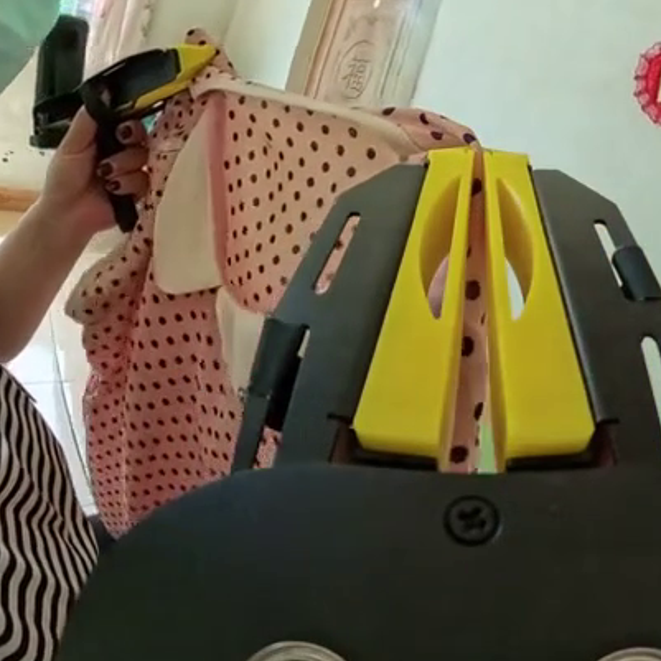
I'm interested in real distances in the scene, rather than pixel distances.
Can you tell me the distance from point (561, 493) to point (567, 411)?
0.051 feet

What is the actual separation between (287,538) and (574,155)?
1.454m

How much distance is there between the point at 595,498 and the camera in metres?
0.051

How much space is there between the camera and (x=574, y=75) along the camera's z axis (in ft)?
3.696

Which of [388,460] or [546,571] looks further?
[388,460]

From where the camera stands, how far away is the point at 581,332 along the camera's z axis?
69mm

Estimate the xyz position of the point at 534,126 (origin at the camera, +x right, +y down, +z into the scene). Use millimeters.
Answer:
(652, -644, 1281)

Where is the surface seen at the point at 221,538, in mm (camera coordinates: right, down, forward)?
(-15, 27, 59)

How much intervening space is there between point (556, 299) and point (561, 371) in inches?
0.55

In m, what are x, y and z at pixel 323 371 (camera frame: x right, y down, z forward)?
(-0.001, 0.007, 0.076)

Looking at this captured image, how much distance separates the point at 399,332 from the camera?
7.7 centimetres

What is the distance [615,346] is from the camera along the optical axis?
66 millimetres

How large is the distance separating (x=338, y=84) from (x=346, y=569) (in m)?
2.573

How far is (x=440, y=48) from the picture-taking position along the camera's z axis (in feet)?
5.098

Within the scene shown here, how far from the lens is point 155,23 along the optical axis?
2881mm

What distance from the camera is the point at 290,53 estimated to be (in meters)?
2.446

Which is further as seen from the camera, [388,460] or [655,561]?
[388,460]

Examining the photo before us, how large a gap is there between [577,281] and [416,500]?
0.047 meters

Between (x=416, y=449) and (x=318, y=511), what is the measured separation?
17mm

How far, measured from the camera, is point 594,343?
6.7cm
